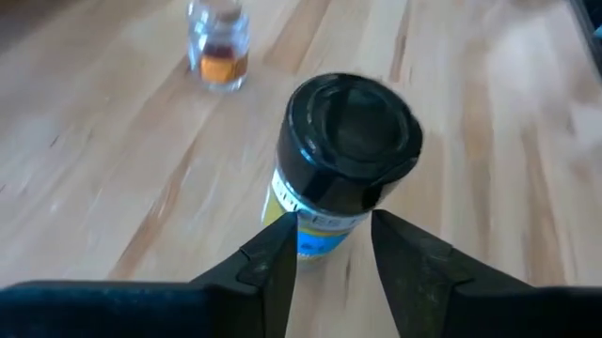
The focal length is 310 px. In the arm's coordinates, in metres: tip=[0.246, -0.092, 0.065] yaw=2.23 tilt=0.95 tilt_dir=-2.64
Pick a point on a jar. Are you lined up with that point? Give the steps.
Jar: pixel (344, 150)
Spot straight below the gripper: (331, 224)
Error right in the picture ≈ -0.005 m, ignoring height (the point only appears right of the landing spot because of the viewpoint)
Error up in the picture ≈ 0.011 m
Picture right, in the arm's axes = (cos(yaw), sin(yaw)) = (cos(2.23), sin(2.23)) = (-0.612, 0.790)
Picture up, in the arm's axes = (-sin(yaw), cos(yaw)) = (-0.790, -0.612)
Move = error right · picture right + error up · picture up = -0.005 · (-0.612, 0.790) + 0.011 · (-0.790, -0.612) = (-0.006, -0.011) m
New position = tip + move = (0.246, -0.092) + (-0.006, -0.011) = (0.240, -0.103) m
Distance to move = √((-0.006)² + (-0.011)²) = 0.013 m
Lined up (within 0.02 m)? 0.013 < 0.02, so yes
